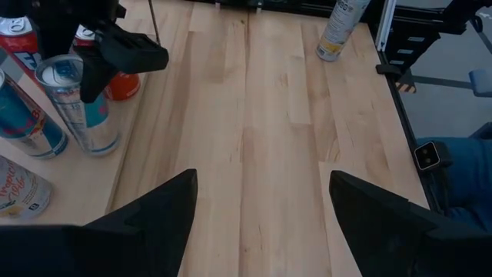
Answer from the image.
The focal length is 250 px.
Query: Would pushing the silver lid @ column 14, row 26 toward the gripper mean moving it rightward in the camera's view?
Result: yes
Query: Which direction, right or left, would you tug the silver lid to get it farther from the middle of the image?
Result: left
